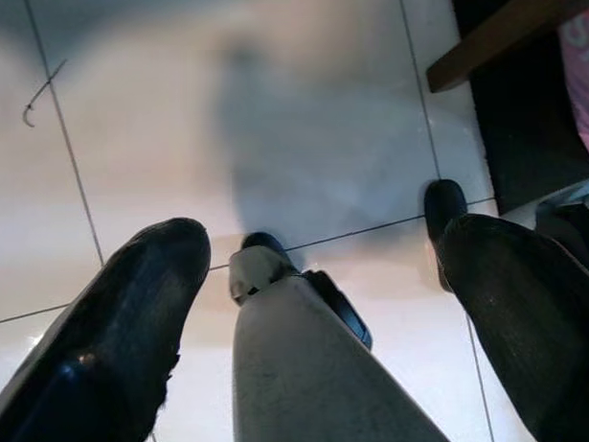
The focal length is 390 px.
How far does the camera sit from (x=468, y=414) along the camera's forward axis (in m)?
0.66

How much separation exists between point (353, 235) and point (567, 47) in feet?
1.41

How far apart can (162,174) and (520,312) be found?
58.5 centimetres

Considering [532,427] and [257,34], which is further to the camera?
[257,34]

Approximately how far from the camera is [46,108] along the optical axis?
58.6cm

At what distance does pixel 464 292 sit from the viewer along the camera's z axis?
9.3 centimetres

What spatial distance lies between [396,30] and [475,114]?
0.19m

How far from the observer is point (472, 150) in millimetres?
638

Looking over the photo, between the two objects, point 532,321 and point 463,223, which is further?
point 463,223

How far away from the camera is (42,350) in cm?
5.9

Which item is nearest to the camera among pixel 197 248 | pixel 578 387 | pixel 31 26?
pixel 578 387

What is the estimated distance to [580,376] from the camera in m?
0.06

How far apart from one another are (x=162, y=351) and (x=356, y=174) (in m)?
0.57

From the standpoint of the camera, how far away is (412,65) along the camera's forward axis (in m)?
0.62

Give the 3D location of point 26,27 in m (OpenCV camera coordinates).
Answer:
(-0.402, -0.290, 0.584)

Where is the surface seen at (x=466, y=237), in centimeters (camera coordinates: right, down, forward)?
(4.1, 0.4, 9.3)

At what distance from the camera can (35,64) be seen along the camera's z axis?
586 mm
